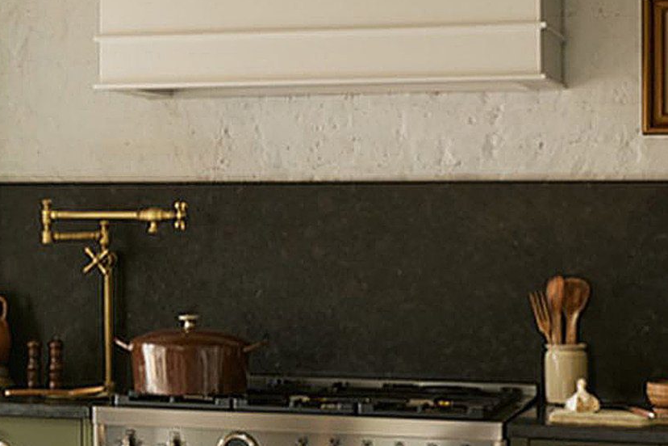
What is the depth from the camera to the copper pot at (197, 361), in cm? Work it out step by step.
Edge pixels: (115, 345), (260, 345)
Real size across the line of sight ≈ 36.7 cm
Size in pixels = 260 − 115 = 145 px
Focal length ≈ 1760 px
Distance from the camera = focal length × real size / size in pixels = 1760 × 36.7 / 145 = 445.5 cm
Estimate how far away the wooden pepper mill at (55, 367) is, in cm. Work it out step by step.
Edge pixels: (55, 338), (55, 389)
Real size across the line of sight ≈ 14.3 cm
Size in pixels = 389 − 338 = 51 px
Distance from the camera = focal length × real size / size in pixels = 1760 × 14.3 / 51 = 493.5 cm
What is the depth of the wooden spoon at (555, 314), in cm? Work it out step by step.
Edge pixels: (556, 275), (554, 345)
Real size across the line of sight ≈ 18.6 cm
Size in pixels = √((556 − 554)² + (345 − 275)²) = 70 px
Distance from the camera = focal length × real size / size in pixels = 1760 × 18.6 / 70 = 467.7 cm
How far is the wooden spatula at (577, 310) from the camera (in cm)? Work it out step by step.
Edge pixels: (580, 277), (570, 345)
Real size across the line of sight ≈ 17.9 cm
Size in pixels = √((580 − 570)² + (345 − 277)²) = 69 px
Distance from the camera = focal length × real size / size in pixels = 1760 × 17.9 / 69 = 456.6 cm
